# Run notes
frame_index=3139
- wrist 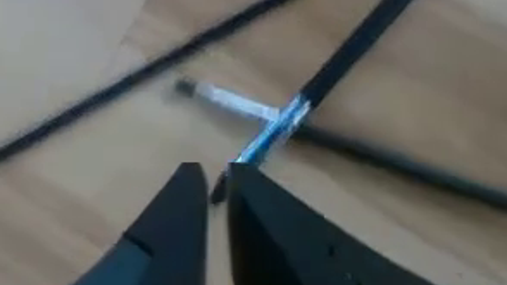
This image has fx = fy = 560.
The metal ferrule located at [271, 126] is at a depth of 16.8 centimeters.
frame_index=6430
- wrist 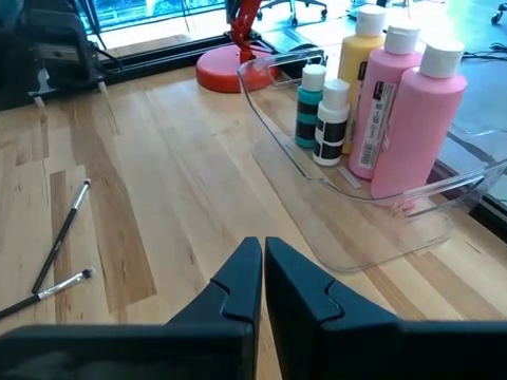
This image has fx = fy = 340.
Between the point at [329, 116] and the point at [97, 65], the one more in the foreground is the point at [329, 116].
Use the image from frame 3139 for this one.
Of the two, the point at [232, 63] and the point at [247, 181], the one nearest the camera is the point at [247, 181].
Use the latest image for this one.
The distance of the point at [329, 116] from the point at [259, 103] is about 18.9 centimeters.
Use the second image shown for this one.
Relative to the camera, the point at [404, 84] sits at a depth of 30.4 centimeters.
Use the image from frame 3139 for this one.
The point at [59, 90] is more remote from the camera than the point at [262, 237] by 9.5 centimeters.
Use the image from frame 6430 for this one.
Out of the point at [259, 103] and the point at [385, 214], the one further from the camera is the point at [259, 103].
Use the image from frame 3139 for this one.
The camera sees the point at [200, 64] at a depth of 17.0 centimeters.
